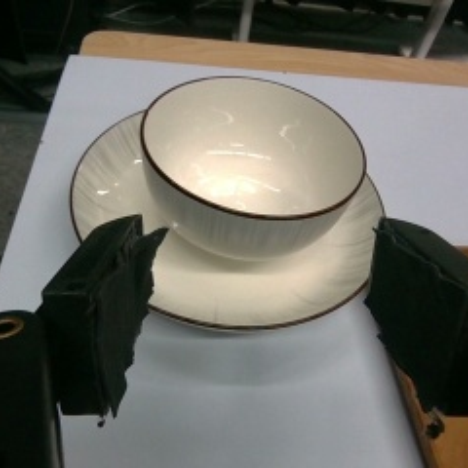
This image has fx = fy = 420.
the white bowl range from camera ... 27.8 centimeters
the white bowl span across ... 11.0 centimeters
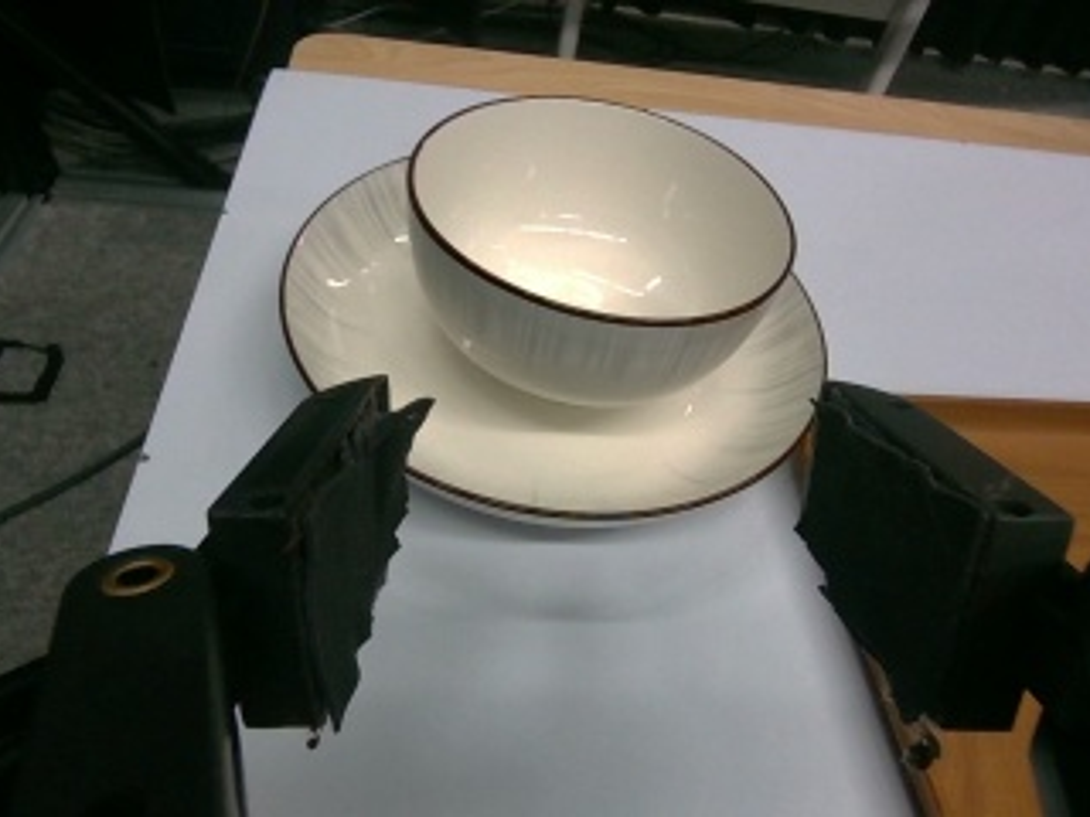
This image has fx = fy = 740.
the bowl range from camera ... 27.8 centimeters
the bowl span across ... 11.1 centimeters
